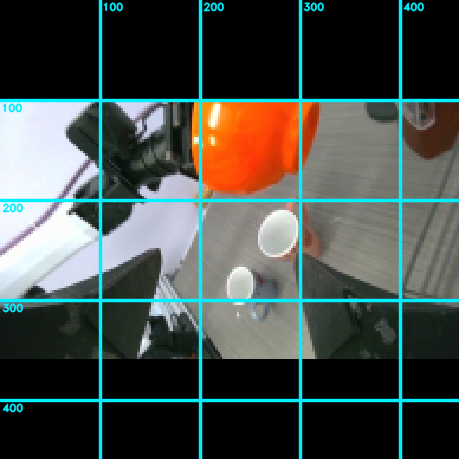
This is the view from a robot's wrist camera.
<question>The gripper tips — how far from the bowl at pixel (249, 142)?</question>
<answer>72 millimetres</answer>
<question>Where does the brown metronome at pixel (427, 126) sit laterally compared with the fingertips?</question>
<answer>Right 261 millimetres</answer>
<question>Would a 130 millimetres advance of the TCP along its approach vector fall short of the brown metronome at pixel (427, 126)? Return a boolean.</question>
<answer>True</answer>
